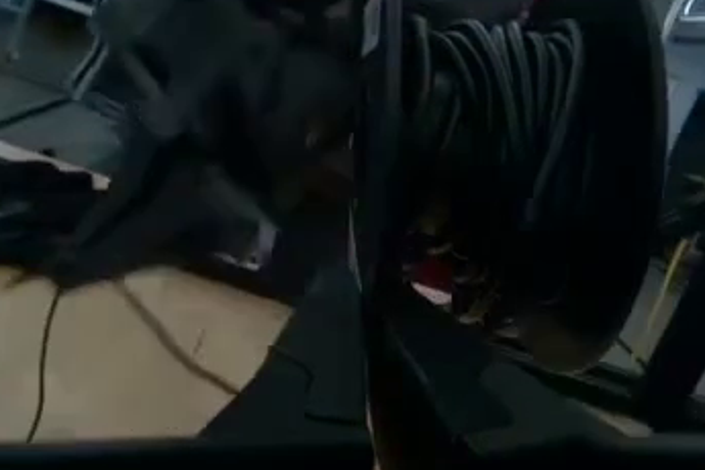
Input: Is the separation between the round black two-disc spool @ 620,13 and the tool tip below 0.039 metres?
a. No b. Yes
Output: a.
